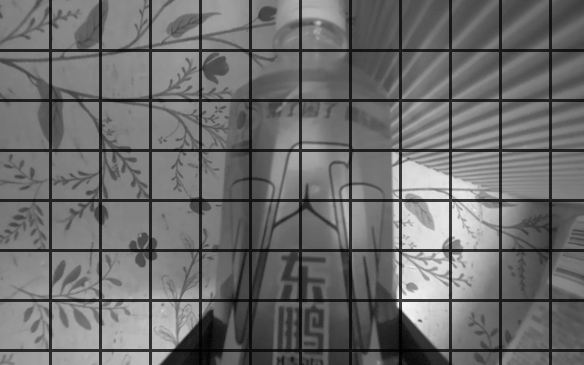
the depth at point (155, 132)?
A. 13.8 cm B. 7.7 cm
A
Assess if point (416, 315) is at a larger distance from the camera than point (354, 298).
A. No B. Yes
B
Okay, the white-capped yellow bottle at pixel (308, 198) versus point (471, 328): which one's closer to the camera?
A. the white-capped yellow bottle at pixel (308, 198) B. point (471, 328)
A
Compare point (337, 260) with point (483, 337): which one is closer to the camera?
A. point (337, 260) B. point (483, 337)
A
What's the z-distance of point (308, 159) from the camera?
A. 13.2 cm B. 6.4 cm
B
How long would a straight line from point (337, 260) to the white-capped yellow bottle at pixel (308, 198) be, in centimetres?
1.7 cm
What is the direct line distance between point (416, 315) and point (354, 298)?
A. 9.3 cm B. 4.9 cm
A
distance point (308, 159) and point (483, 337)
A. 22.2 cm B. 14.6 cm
B
